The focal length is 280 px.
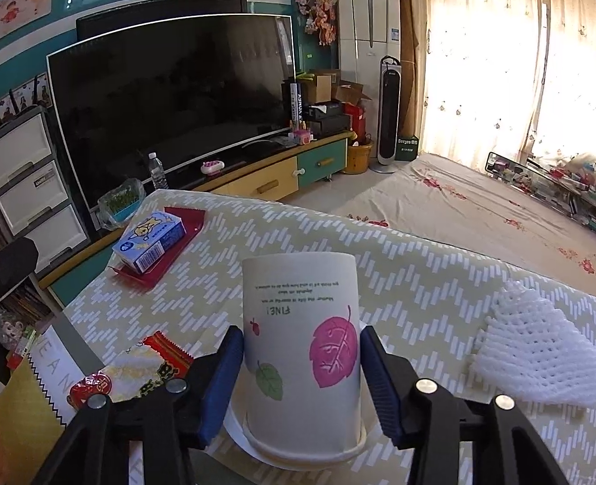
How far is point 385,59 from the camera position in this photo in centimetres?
172.2

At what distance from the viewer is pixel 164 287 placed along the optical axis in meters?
0.253

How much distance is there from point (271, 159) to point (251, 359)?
149.2cm

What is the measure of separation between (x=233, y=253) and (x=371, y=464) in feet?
0.728

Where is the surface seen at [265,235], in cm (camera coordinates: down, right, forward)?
(-0.7, -3.3, 27.6)

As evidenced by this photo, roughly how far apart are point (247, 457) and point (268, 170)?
4.869ft

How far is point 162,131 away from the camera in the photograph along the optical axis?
1.259m

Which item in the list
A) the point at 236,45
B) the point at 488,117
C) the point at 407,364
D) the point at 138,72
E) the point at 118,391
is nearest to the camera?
the point at 407,364

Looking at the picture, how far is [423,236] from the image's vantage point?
114.5 centimetres

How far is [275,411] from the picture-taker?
92mm

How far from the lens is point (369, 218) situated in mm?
1274

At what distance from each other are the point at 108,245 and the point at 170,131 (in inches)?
27.01

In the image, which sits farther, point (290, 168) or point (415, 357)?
point (290, 168)

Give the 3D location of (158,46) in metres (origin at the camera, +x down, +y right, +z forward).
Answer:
(-0.993, -0.687, 0.991)

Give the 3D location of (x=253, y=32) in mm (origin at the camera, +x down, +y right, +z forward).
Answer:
(-1273, -267, 1306)

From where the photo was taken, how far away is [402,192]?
1483 mm

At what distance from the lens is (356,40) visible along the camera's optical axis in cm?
178.8

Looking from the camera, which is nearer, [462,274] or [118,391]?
[118,391]

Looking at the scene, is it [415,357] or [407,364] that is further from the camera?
[415,357]

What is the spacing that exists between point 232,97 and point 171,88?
39.4 centimetres

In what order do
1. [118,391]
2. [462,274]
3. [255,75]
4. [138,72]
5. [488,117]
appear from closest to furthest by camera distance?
[118,391] < [462,274] < [138,72] < [255,75] < [488,117]

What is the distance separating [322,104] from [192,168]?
98.7 centimetres

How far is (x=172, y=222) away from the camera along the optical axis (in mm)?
286
